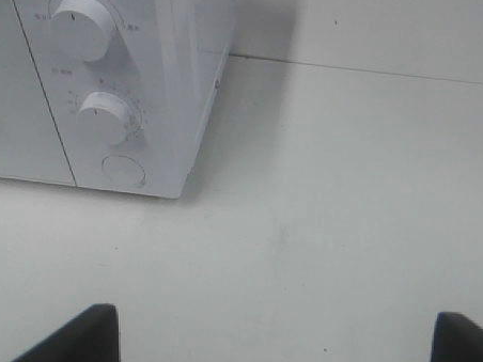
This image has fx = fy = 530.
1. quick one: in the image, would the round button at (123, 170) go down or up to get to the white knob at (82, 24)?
up
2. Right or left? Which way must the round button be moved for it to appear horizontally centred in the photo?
right
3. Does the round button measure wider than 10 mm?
yes
